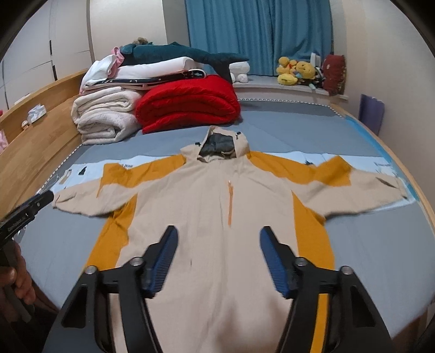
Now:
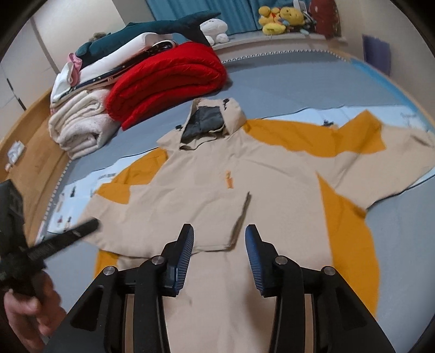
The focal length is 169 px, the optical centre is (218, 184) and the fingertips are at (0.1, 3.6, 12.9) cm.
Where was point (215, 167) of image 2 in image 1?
[221, 177]
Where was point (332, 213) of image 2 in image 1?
[299, 216]
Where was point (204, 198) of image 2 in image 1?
[209, 196]
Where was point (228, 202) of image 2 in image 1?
[227, 202]
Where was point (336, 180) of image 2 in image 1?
[306, 198]
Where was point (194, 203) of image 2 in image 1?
[200, 198]
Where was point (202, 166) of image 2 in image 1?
[211, 174]
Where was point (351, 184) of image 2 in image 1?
[316, 202]
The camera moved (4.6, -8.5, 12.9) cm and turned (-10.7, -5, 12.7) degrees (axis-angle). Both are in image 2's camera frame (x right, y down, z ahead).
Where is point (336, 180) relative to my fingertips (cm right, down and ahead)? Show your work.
Match in image 1: (306, 198)
Lens distortion: noticeable, but triangulation still works here
Corrected for the turn = (306, 198) rotated by (10.7, 5, -12.7) degrees = (324, 144)
Disparity in y = 144 - 180 = -36 px
Pixels from centre = 144 - 184 = -40 px
Depth = (focal length * move down - pixels from centre * move ahead) / disparity = (169 * (-8.5) - (-40) * 12.9) / (-36) = (-1436.5 - (-516)) / (-36) = -920.5 / (-36) = 25.6 cm
Right of the camera ~ 22.0 cm
Down from the camera ~ -0.6 cm
From the fingertips = (right, down, depth) - fingertips = (22.0, -0.6, 25.6) - (0.1, 3.6, 12.9) = (21.9, -4.2, 12.7) cm
Between the fingers? no
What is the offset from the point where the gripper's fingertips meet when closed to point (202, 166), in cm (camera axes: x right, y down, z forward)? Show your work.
Match in image 1: (211, 174)
Lens distortion: small
Corrected for the turn = (211, 174) rotated by (10.7, 5, -12.7) degrees = (220, 142)
Disparity in y = 142 - 166 = -24 px
Pixels from centre = 142 - 184 = -42 px
Depth = (focal length * move down - pixels from centre * move ahead) / disparity = (169 * (-8.5) - (-42) * 12.9) / (-24) = (-1436.5 - (-541.8)) / (-24) = -894.7 / (-24) = 37.3 cm
Right of the camera = (x - centre x) * depth / focal length = (202 - 218) * 37.3 / 169 = -3.5 cm
Down from the camera = (y - centre y) * depth / focal length = (166 - 184) * 37.3 / 169 = -4.0 cm
From the fingertips = (right, down, depth) - fingertips = (-3.5, -4.0, 37.3) - (0.1, 3.6, 12.9) = (-3.6, -7.6, 24.4) cm
Between the fingers? no
